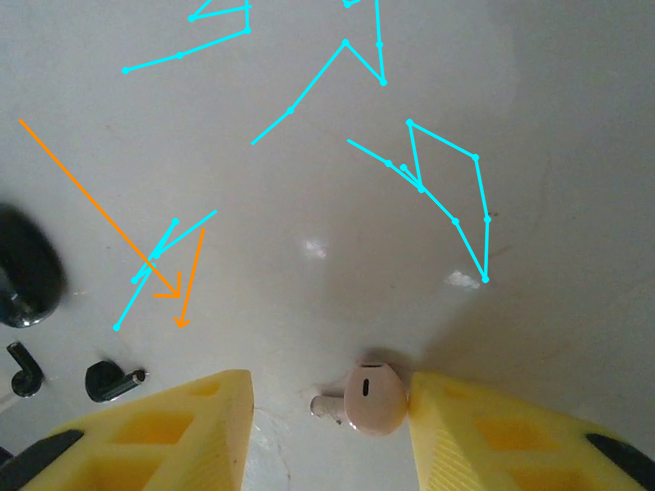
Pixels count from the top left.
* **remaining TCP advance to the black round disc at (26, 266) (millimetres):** 53
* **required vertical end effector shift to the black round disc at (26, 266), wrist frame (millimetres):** up by 2
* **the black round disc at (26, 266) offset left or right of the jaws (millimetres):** left by 108
